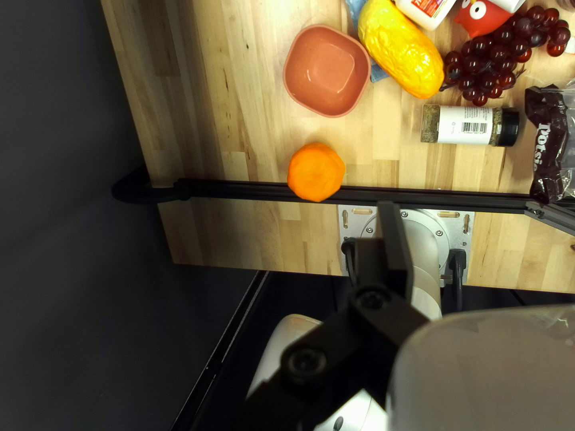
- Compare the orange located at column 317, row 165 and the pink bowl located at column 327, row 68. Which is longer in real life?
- The pink bowl.
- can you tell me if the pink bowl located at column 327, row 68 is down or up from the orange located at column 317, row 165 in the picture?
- Up.
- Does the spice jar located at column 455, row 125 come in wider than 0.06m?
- No.
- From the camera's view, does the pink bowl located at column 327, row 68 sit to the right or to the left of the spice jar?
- Left.
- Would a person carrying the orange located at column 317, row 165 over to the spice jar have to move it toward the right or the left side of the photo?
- Right.
